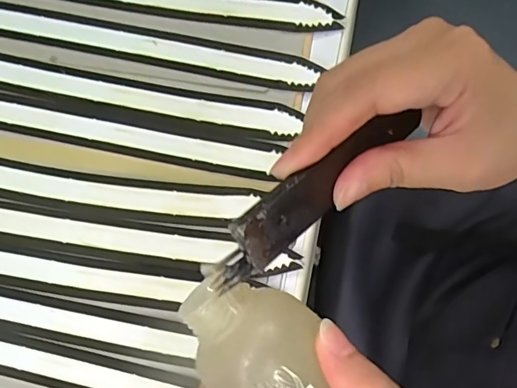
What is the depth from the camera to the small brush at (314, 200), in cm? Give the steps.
Opposite edges: (212, 287), (421, 113)
Physical size across the line of sight ≈ 11.3 cm
Size in pixels = √((421 − 212)² + (287 − 113)²) = 272 px
Focal length ≈ 490 px
Distance from the camera = focal length × physical size ÷ size in pixels = 490 × 11.3 ÷ 272 = 20.4 cm
